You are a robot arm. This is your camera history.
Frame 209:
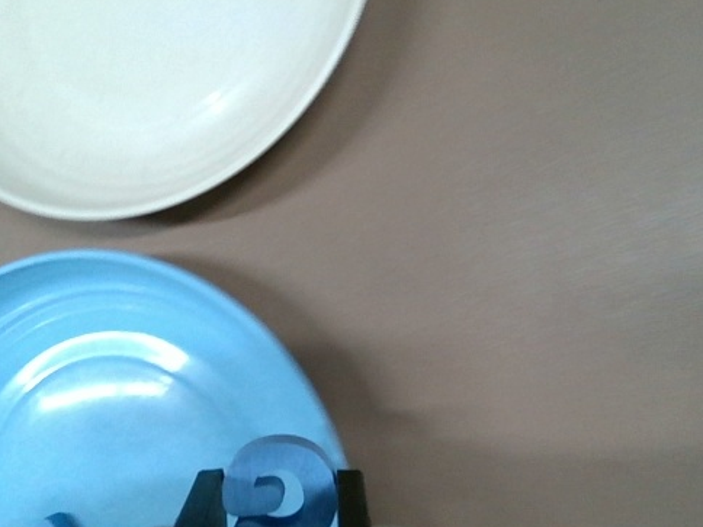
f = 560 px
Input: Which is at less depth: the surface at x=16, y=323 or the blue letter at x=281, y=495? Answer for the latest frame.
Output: the blue letter at x=281, y=495
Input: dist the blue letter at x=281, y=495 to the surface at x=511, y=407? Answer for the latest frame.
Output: 95 millimeters
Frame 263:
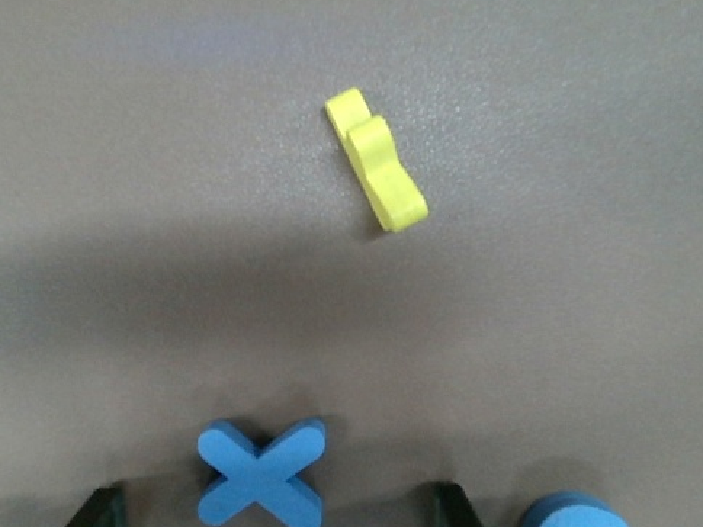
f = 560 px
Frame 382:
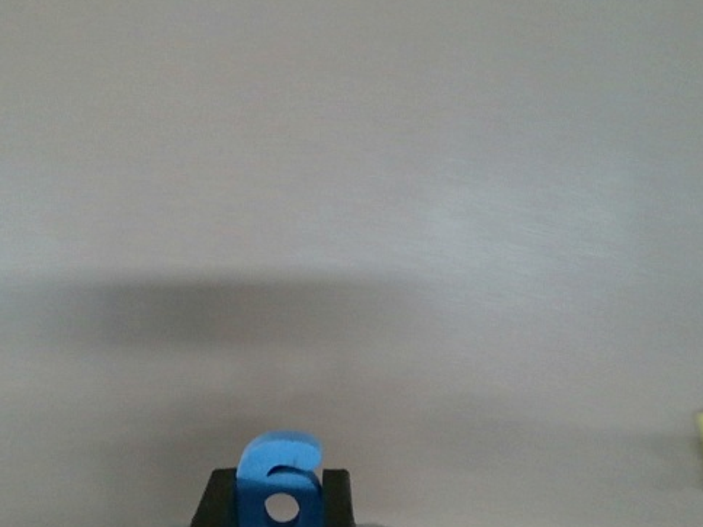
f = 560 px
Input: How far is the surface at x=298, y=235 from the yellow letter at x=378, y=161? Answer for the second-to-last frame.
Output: 29 millimeters
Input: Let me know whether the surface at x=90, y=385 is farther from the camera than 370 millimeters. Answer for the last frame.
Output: no
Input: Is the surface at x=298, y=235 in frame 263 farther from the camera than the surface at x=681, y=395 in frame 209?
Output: no
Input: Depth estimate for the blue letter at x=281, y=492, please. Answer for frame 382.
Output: 142 millimeters
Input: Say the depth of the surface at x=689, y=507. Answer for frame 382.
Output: 233 millimeters
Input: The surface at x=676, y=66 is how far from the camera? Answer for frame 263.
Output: 138 millimeters
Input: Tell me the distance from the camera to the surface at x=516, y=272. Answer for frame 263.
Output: 140 millimeters
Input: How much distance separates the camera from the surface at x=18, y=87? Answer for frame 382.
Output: 235 millimeters
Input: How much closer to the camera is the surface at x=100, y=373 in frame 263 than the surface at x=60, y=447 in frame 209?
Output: 82 millimeters
